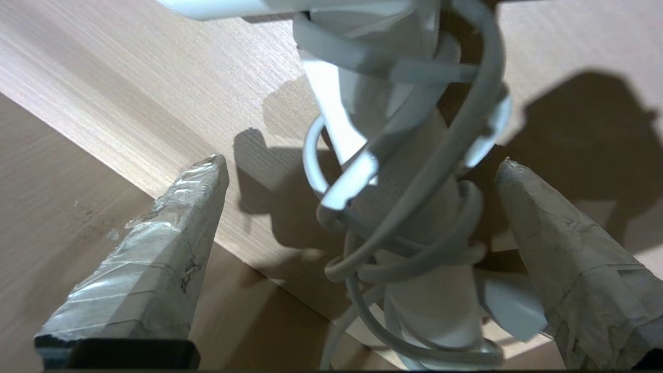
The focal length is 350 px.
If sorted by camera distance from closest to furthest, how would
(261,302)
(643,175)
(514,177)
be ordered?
(514,177)
(643,175)
(261,302)

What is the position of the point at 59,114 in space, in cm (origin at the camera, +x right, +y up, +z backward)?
(-12.4, 3.3, -15.9)

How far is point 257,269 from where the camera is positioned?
193 mm

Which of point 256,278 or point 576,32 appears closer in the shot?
point 576,32

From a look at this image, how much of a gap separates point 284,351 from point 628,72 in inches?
7.23

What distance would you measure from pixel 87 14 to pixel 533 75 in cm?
17.0

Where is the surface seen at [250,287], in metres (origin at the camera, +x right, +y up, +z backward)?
(-0.043, -0.053, -0.186)

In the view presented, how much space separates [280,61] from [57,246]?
0.371ft

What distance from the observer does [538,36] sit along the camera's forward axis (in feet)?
0.379

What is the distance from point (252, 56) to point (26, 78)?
0.342ft

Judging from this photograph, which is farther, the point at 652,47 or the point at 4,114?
the point at 4,114

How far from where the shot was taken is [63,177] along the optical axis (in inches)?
6.04

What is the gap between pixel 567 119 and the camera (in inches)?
5.04

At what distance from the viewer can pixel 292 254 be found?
0.606ft

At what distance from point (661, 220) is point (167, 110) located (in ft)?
0.701

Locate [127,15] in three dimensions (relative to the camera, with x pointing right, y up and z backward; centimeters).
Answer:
(-7.9, 6.6, -13.5)

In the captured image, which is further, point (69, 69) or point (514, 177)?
point (69, 69)

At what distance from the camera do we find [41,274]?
0.127 metres

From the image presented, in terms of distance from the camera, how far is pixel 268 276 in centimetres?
19.5

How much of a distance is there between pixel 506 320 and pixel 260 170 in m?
0.127

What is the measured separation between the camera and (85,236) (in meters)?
0.145

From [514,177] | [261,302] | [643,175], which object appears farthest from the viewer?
[261,302]

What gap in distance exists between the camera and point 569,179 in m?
0.140
